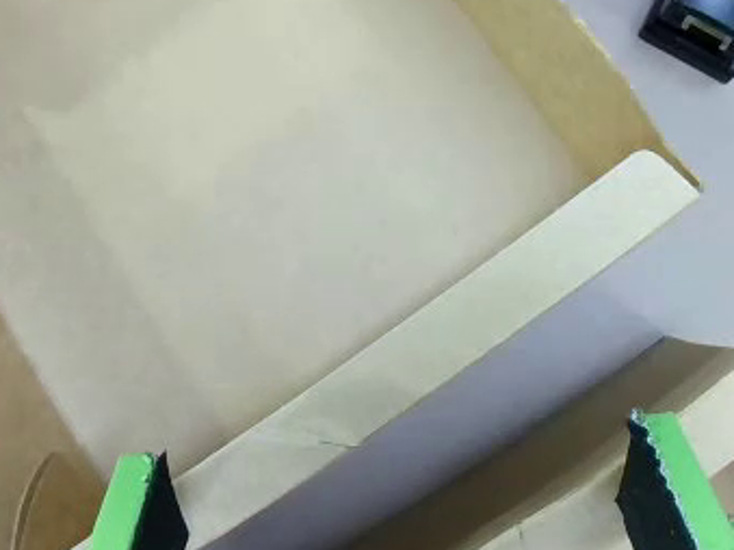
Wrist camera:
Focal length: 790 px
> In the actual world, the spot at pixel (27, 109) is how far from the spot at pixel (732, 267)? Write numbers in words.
Twenty-four centimetres.
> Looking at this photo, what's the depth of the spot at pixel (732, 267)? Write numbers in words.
Twenty-three centimetres.
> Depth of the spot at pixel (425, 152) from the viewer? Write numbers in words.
Twenty-four centimetres.
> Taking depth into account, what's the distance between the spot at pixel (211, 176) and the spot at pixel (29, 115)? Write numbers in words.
Seven centimetres.
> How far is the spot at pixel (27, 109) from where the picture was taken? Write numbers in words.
Twenty-five centimetres.
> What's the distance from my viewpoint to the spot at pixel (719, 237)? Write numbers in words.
Twenty-three centimetres.
